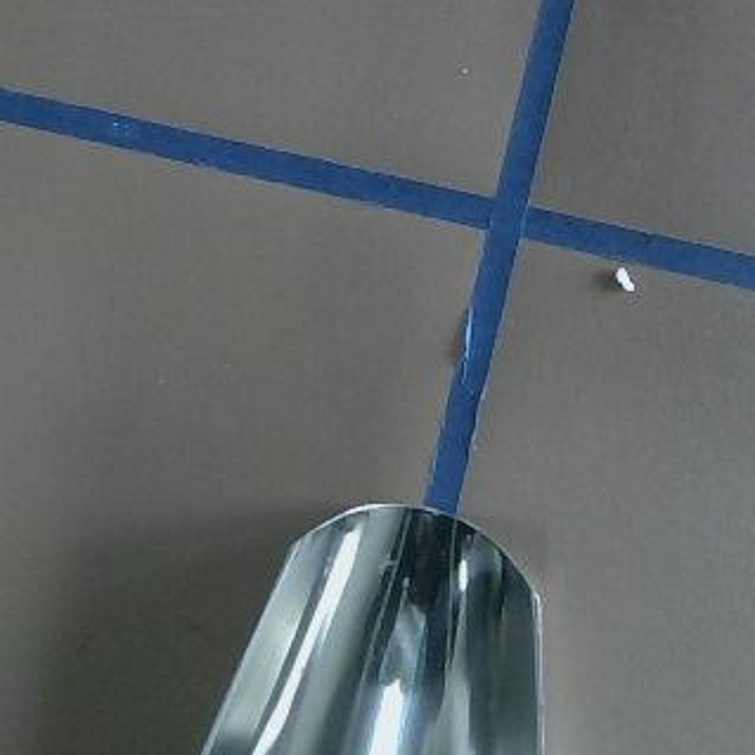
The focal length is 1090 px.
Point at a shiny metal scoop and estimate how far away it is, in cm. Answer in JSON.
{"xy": [384, 694], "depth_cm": 30.3}
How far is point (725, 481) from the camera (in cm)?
32.2
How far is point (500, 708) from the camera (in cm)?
30.4
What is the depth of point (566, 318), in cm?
32.7
